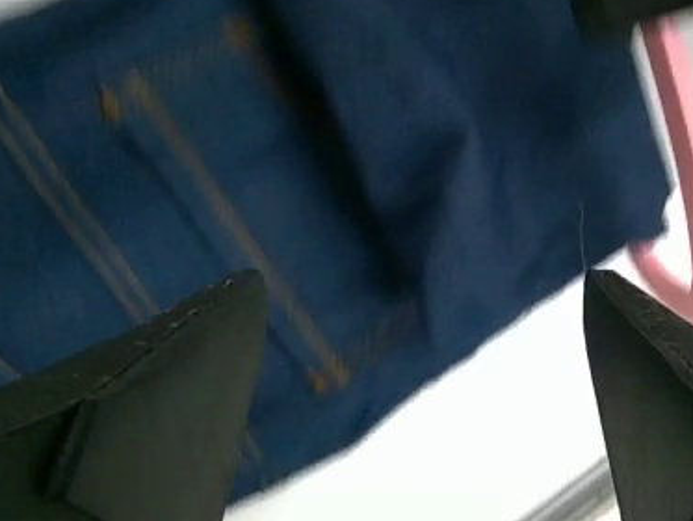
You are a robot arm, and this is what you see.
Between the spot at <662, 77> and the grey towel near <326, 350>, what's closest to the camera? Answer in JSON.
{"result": null}

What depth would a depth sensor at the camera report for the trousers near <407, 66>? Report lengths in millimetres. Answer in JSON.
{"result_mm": 271}

